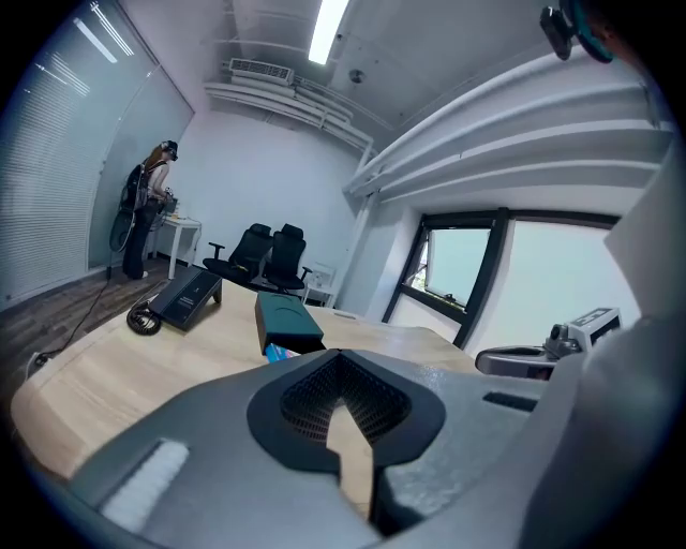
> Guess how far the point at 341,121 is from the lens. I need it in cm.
182.1
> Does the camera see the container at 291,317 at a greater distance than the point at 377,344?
No.
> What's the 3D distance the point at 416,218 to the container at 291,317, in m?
1.805
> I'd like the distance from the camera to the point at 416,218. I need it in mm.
1735
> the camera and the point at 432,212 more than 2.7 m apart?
No.
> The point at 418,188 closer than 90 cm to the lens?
No.
